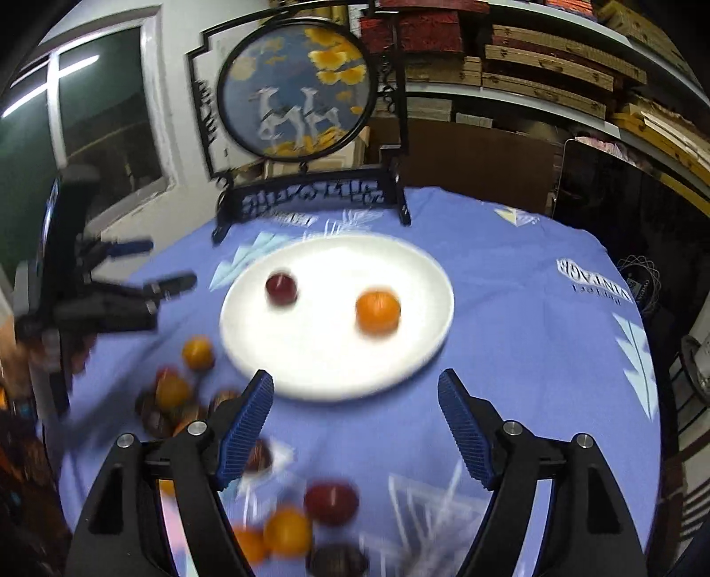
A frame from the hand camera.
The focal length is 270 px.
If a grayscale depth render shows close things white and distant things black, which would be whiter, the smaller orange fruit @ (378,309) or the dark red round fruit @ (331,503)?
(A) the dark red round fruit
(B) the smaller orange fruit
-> A
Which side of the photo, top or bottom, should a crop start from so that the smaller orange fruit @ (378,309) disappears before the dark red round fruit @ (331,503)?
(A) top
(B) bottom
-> A
